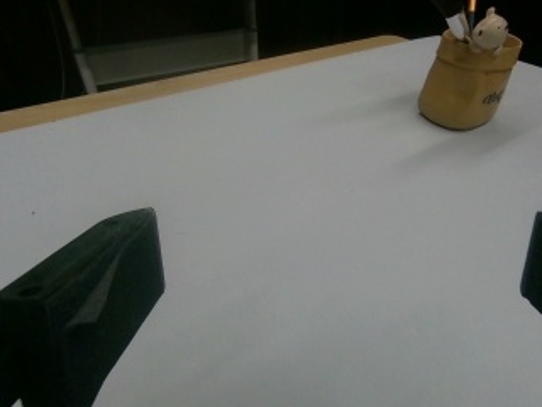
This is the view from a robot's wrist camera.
depth from camera for the tan bag-shaped pot at <466, 78>
[metres] Return JSON. Answer: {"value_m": 0.317}
distance camera the point at <190, 211>
[metres] Return JSON. Answer: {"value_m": 0.260}
I'd like to know the distance between the tan bag-shaped pot at <466, 78> and the point at <527, 358>. [metres] Return JSON. Answer: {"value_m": 0.245}
